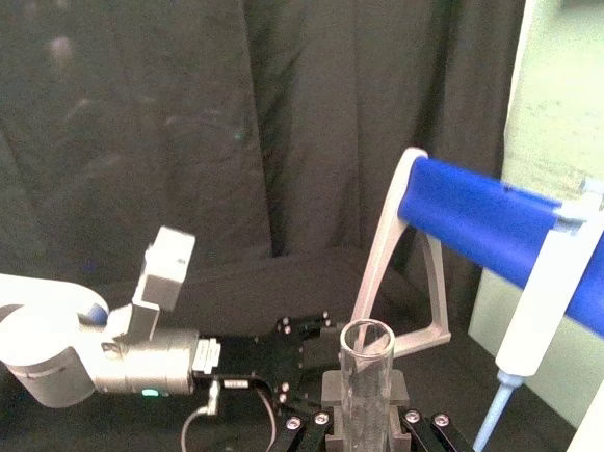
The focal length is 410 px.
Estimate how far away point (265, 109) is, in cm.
70.4
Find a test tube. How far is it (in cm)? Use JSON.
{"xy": [366, 338], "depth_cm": 14.1}
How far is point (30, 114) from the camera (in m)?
0.597
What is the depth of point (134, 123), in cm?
64.5
